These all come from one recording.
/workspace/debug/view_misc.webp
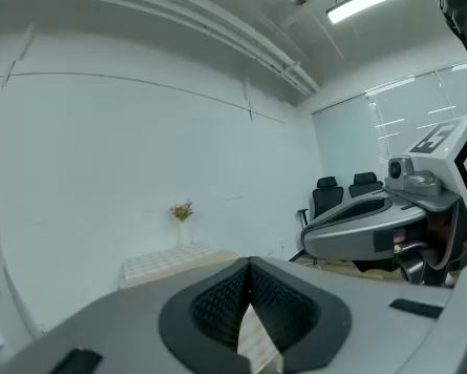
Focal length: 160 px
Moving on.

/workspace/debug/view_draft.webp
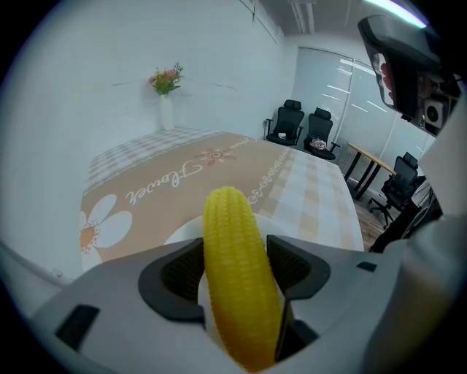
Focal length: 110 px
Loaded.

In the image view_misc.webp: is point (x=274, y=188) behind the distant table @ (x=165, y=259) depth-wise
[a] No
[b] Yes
b
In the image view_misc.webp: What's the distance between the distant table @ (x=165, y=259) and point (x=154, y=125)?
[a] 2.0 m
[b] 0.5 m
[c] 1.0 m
c
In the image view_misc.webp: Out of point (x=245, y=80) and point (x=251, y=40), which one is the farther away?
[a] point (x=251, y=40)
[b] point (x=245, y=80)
b
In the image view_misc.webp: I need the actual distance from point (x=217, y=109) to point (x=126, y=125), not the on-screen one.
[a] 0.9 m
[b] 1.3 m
a
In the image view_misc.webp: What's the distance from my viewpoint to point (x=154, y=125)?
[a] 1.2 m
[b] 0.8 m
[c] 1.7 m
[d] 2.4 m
a
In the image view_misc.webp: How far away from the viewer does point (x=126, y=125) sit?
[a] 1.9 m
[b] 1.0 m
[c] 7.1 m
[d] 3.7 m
b
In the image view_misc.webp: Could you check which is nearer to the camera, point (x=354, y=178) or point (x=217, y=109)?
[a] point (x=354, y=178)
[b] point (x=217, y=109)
b
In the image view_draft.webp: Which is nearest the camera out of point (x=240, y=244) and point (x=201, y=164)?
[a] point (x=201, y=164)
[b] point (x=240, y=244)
b
